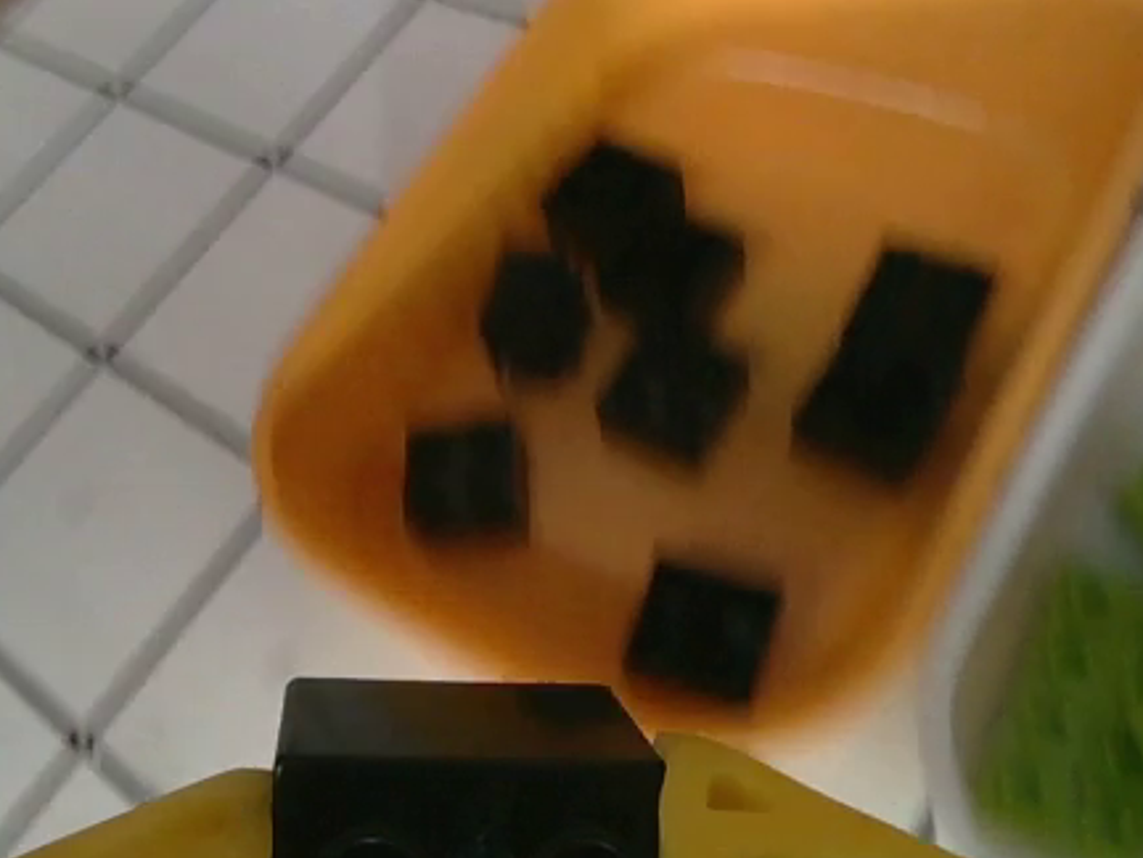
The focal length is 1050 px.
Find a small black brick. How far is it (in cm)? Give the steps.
Position in the image: (705, 620)
Edge pixels: (639, 614), (769, 651)
Span in the image = √((769 − 639)² + (651 − 614)²) = 135 px
Real span ≈ 3.1 cm
Distance from the camera = focal length × real span ÷ span in the image = 1050 × 3.1 ÷ 135 = 24.1 cm
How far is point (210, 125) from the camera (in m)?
0.425
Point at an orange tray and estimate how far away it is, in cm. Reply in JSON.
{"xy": [863, 78], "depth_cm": 33.0}
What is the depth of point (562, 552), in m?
0.292
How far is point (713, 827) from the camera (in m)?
0.074
